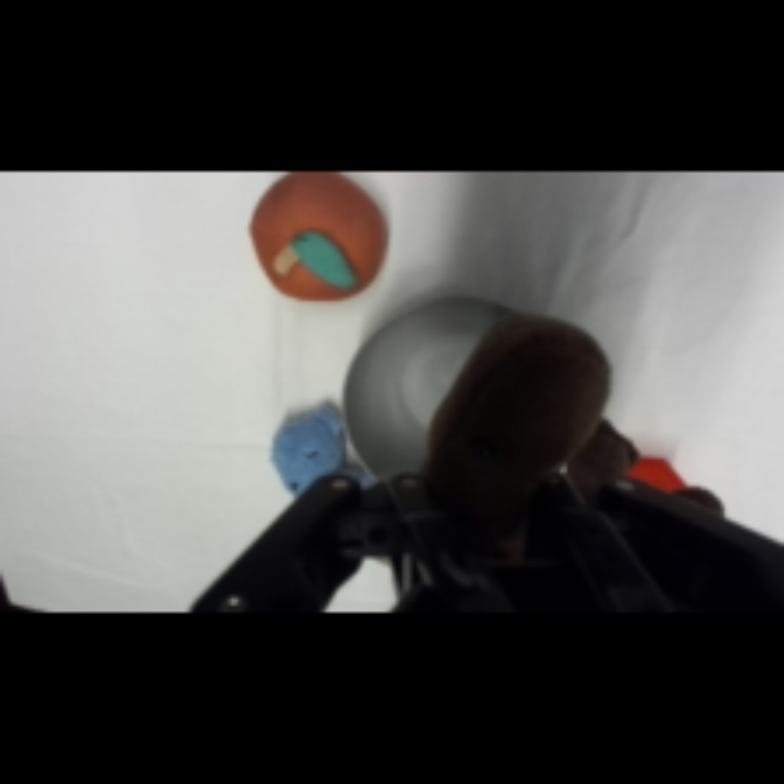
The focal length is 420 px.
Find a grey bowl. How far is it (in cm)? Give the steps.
Position in the image: (400, 376)
Edges: (361, 457), (455, 297)
Size in pixels = √((455 - 361)² + (457 - 297)²) = 186 px
Actual size ≈ 15.0 cm
Distance = focal length · actual size / size in pixels = 420 · 15.0 / 186 = 33.9 cm
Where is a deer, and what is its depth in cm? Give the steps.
Position in the image: (519, 418)
Edges: (456, 383), (567, 457)
Size in pixels = √((567 - 456)² + (457 - 383)²) = 133 px
Actual size ≈ 3.5 cm
Distance = focal length · actual size / size in pixels = 420 · 3.5 / 133 = 11.1 cm
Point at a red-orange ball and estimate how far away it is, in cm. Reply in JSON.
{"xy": [316, 236], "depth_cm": 27.8}
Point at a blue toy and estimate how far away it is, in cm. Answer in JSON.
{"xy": [309, 446], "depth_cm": 36.9}
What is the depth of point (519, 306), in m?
0.337
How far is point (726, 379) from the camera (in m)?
0.330
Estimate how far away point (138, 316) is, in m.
0.398
